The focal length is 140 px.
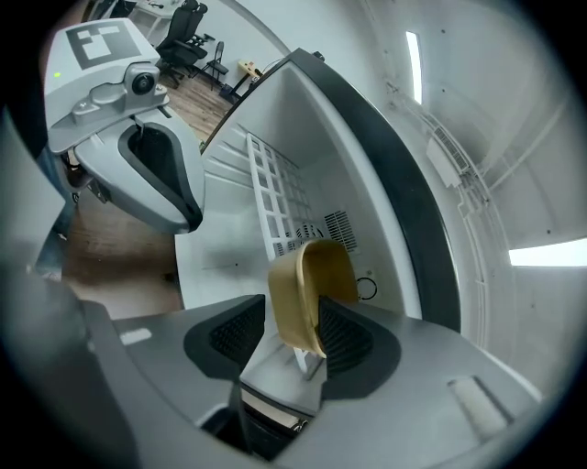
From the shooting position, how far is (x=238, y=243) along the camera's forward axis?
1.414 ft

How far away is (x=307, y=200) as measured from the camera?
317mm

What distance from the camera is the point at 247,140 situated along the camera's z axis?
0.619ft

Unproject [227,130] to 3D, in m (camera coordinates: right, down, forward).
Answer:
(-0.102, -0.153, 0.176)

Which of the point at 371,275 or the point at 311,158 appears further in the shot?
the point at 311,158

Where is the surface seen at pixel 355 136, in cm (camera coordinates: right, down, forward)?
(4.1, -6.2, 7.7)

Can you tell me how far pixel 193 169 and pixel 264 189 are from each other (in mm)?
97

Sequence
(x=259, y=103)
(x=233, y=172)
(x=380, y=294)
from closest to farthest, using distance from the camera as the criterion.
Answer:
(x=259, y=103) < (x=380, y=294) < (x=233, y=172)

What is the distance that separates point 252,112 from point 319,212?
0.229 m

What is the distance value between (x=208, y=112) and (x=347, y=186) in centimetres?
234.5

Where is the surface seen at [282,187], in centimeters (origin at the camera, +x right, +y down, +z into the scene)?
(-2.0, -7.1, 22.7)

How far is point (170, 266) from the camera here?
293 millimetres

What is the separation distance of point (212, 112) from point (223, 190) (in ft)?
7.232

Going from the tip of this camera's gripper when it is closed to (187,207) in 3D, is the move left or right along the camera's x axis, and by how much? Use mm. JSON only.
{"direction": "left", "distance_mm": 65}

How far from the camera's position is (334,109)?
81 millimetres

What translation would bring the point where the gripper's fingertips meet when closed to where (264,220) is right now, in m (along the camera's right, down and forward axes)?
(-0.027, -0.064, 0.052)

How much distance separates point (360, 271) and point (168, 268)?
468 mm

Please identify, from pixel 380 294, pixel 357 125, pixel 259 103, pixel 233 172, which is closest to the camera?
pixel 357 125

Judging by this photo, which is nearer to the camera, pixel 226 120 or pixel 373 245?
pixel 226 120

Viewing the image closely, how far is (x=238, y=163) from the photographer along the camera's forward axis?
0.824 ft

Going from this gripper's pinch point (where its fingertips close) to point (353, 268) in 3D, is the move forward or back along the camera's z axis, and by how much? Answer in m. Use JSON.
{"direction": "forward", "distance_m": 0.154}

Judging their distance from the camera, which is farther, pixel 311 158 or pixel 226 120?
pixel 311 158

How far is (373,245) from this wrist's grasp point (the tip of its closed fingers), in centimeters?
20.7

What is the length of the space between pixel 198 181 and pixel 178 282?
0.357 metres

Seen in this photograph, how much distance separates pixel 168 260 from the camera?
0.295 metres

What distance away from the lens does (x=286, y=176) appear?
0.863 ft

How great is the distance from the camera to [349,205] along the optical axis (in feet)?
0.880
